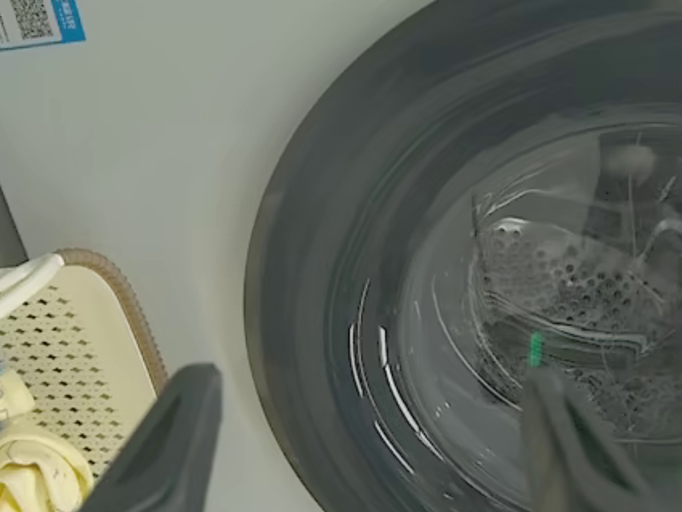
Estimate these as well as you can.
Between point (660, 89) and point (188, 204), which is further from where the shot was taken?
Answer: point (188, 204)
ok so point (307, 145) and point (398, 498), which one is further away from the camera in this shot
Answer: point (398, 498)
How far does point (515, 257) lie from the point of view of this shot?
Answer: approximately 51.9 cm
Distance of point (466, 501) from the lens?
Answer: approximately 54.7 cm
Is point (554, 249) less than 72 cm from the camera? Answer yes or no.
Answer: yes
